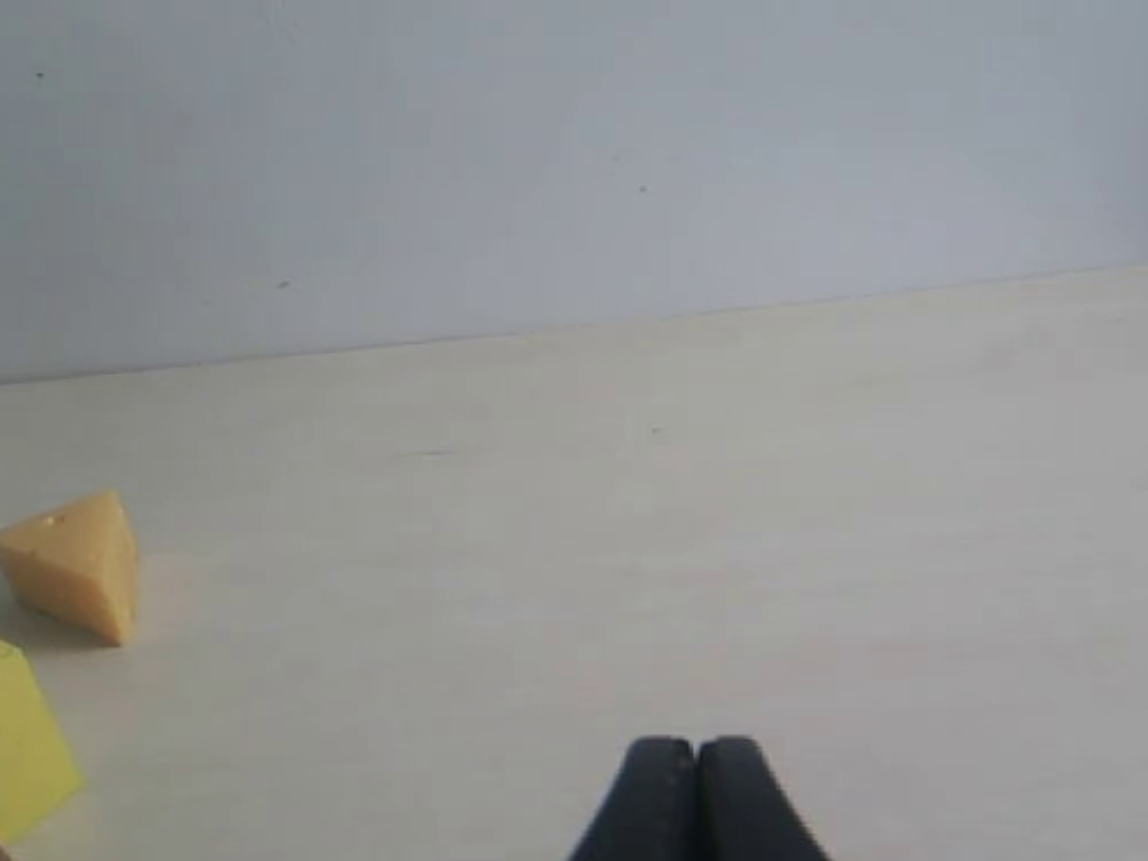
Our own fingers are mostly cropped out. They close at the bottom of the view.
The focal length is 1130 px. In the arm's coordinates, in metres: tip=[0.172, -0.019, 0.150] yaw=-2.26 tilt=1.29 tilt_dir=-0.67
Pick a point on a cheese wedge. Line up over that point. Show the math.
Cheese wedge: at (70, 563)
Spot straight below the gripper: below the picture
Error right in the picture ≈ -0.230 m
Error up in the picture ≈ 0.246 m
Picture right, in the arm's axes = (cos(yaw), sin(yaw)) = (cos(-2.26), sin(-2.26)) = (-0.636, -0.772)
Picture up, in the arm's axes = (-sin(yaw), cos(yaw)) = (0.772, -0.636)
Move = error right × picture right + error up × picture up = -0.230 × (-0.636, -0.772) + 0.246 × (0.772, -0.636) = (0.336, 0.021) m
Goal = tip + move = (0.172, -0.019) + (0.336, 0.021) = (0.508, 0.002) m
Length of the move = √(0.336² + 0.021²) = 0.337 m
Lined up before the move (within 0.02 m)? 0.337 ≥ 0.02, so no
